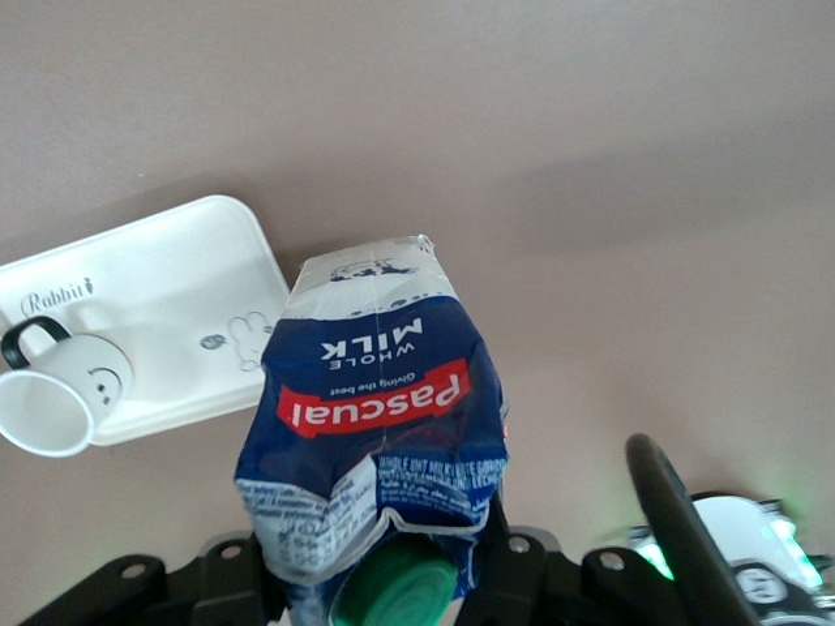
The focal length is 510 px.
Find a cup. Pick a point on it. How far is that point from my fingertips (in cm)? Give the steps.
Where the fingertips would meet: at (387, 498), depth ~ 16.4 cm
Cup: at (56, 398), depth ~ 48.6 cm
Ahead = object depth - fingertip depth = 48.6 - 16.4 = 32.2 cm
Right of the fingertips ~ -34.3 cm
Down from the fingertips ~ 2.1 cm
Distance = sqrt(ahead**2 + right**2 + down**2) = sqrt(32.2**2 + (-34.3)**2 + 2.1**2) = 47.1 cm
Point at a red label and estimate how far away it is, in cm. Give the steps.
Location: (311, 416)
Opposite edges: (277, 415), (469, 386)
Size in pixels = sqrt((469 - 277)**2 + (415 - 386)**2) = 194 px
Actual size ~ 5.1 cm
Distance = focal length * actual size / size in pixels = 510 * 5.1 / 194 = 13.4 cm
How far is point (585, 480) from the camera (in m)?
0.61
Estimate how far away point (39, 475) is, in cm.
61.6
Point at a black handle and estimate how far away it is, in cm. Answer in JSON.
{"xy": [13, 355], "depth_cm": 44.0}
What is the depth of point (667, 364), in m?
0.54
